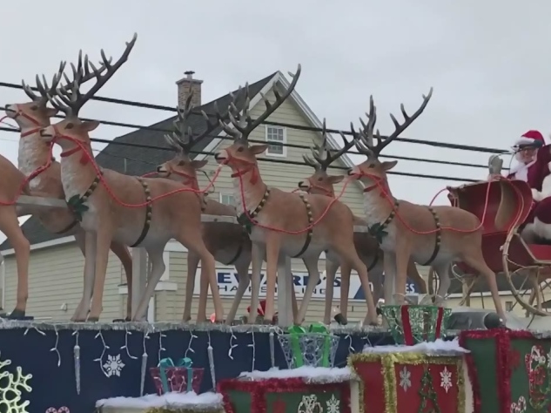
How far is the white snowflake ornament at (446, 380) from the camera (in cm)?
669.5
